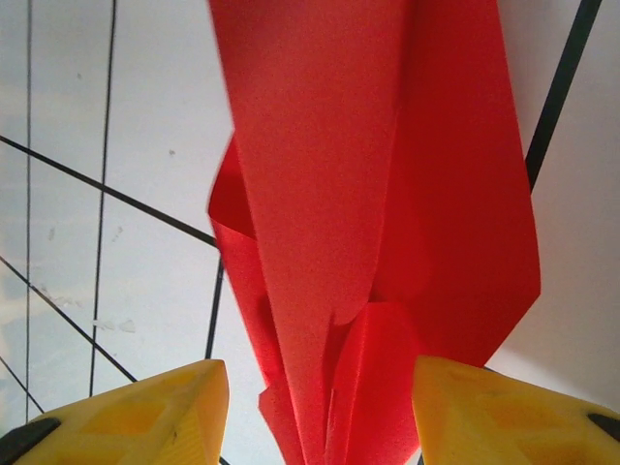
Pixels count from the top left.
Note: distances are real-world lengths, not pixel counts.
(1) Now find how far point x=161, y=103 is from point x=150, y=325. Answer in a sentence.
Solution: The direct distance between point x=150, y=325 and point x=161, y=103 works out to 11.2 cm.
(2) point x=536, y=332 or point x=233, y=341 nearer to camera
Answer in a sentence.
Solution: Point x=536, y=332 and point x=233, y=341 differ in depth, and the closer of them is point x=536, y=332.
(3) Point x=589, y=146 — depth? Answer in a sentence.
Solution: Point x=589, y=146 sits 8.7 cm from the camera.
(4) Between point x=150, y=325 and point x=537, y=421, which is at greater depth? Answer in a sentence.
Solution: Of point x=150, y=325 and point x=537, y=421, the more distant from the viewpoint is point x=150, y=325.
(5) If I'm looking through this camera, how far away is point x=489, y=181? Answer in a sentence.
Solution: The camera is separated from point x=489, y=181 by 9.6 cm.
(6) What distance is there between point x=536, y=332 and point x=537, y=421? Answer in a sentence.
Solution: A string stretched from point x=536, y=332 to point x=537, y=421 would measure 3.8 cm.
(7) How far is it from point x=589, y=146 over to point x=489, y=181? Answer in a sentence.
Solution: A straight line from point x=589, y=146 to point x=489, y=181 would be 2.2 cm long.
